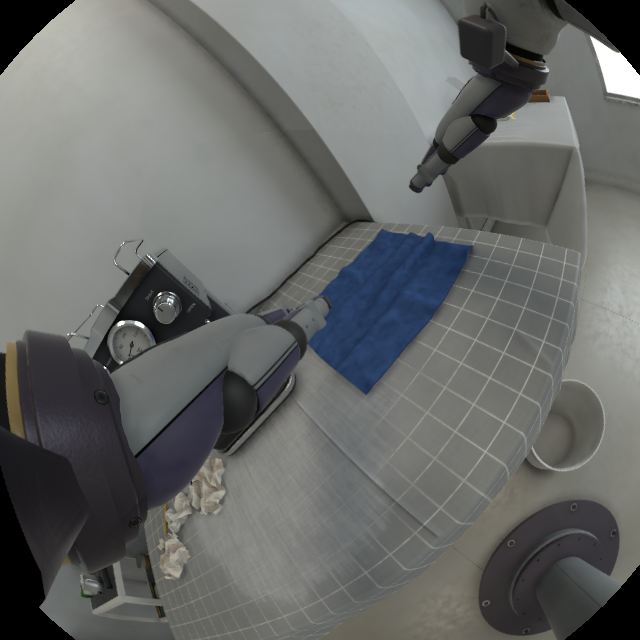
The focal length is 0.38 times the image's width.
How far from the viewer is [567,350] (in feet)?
0.65

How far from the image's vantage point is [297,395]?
1.222ft

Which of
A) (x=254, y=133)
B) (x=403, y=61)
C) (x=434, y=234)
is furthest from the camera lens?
(x=403, y=61)

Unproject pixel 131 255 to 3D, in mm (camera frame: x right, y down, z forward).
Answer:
(-427, -146, 421)

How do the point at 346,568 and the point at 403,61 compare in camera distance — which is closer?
the point at 346,568

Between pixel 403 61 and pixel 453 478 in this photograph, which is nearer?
pixel 453 478

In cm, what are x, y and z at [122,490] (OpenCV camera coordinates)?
(-4.1, 3.5, 2.9)

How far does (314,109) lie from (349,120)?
0.10m

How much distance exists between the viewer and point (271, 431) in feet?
1.16

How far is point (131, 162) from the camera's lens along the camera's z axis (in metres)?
0.34

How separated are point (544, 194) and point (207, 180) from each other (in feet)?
3.34

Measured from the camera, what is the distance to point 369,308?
15.36 inches

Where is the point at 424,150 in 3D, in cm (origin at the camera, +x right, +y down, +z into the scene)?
(34.3, -55.6, 60.9)

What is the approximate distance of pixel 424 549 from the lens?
144 mm

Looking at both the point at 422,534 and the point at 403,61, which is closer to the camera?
the point at 422,534

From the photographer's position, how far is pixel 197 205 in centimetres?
46.9

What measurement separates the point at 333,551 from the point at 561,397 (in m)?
0.84

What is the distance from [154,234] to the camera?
1.433 feet

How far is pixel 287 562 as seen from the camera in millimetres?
194

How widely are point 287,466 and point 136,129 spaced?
740 millimetres

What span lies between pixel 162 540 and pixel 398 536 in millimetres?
520

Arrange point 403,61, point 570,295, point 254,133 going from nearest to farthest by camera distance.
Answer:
point 570,295 → point 254,133 → point 403,61

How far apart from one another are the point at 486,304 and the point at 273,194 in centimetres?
53.5
